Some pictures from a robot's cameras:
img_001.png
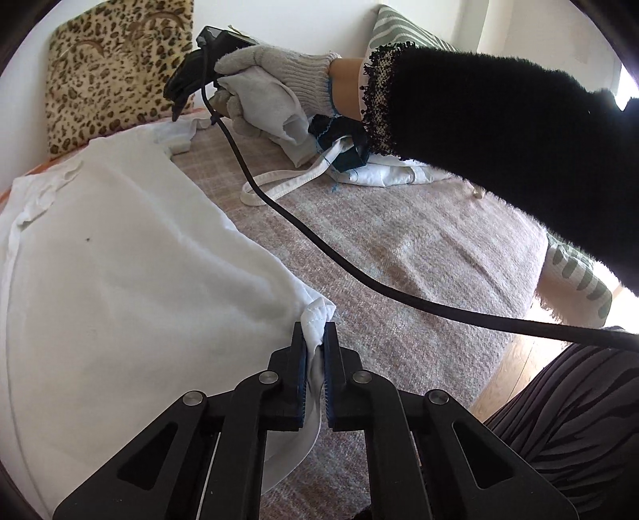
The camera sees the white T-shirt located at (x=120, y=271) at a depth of 11.0 cm.
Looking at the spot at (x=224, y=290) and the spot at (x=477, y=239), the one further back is the spot at (x=477, y=239).
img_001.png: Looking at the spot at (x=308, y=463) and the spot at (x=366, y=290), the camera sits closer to the spot at (x=308, y=463).
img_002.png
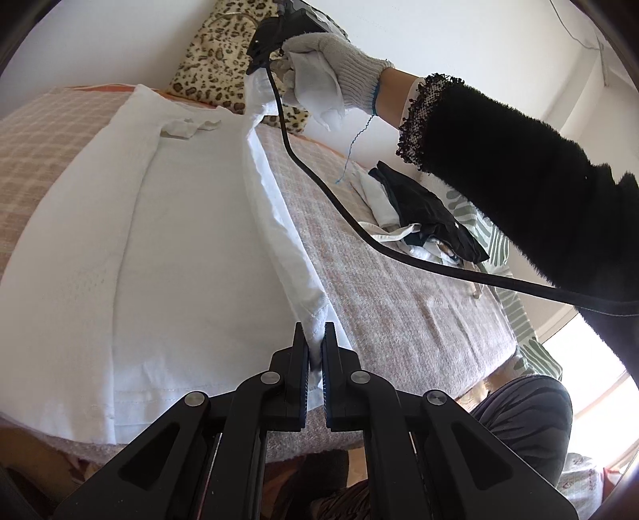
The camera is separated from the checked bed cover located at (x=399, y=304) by 23.9 cm.
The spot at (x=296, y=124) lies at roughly 50.1 cm from the camera.
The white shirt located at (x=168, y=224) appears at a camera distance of 14.9 cm.
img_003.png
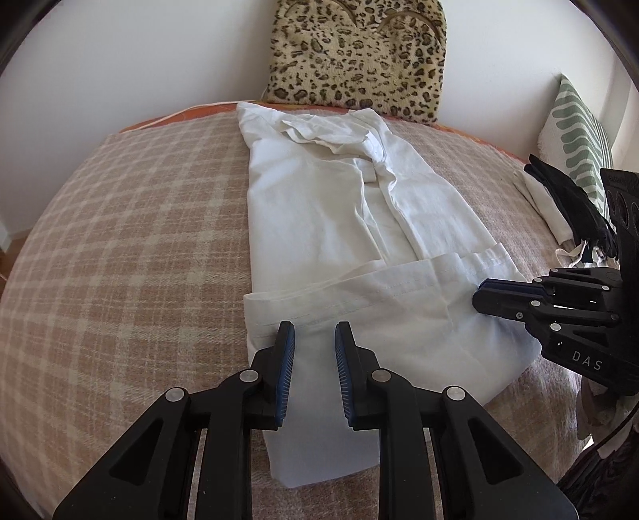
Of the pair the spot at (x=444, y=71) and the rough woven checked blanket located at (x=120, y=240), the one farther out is the spot at (x=444, y=71).
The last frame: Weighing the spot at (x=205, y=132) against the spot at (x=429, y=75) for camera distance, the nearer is the spot at (x=205, y=132).
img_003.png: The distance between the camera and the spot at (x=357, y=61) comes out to 32.9 cm.
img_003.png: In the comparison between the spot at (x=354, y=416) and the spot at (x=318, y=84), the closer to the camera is the spot at (x=354, y=416).
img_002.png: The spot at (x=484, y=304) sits 42.0 cm from the camera.
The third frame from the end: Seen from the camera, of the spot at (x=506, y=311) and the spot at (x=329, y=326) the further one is the spot at (x=506, y=311).
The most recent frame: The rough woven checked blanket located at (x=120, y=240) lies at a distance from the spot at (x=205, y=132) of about 20.0 cm.
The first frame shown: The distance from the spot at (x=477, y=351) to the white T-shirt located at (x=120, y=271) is 22.7 cm.
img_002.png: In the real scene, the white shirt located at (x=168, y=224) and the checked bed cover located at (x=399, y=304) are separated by 22.1 cm, point to point.
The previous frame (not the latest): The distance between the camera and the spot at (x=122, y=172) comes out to 15.2 cm.
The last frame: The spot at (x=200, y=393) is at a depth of 6.8 cm.
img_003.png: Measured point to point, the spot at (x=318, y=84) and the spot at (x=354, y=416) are 46.4 cm apart.
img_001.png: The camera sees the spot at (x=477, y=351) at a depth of 12.8 cm.
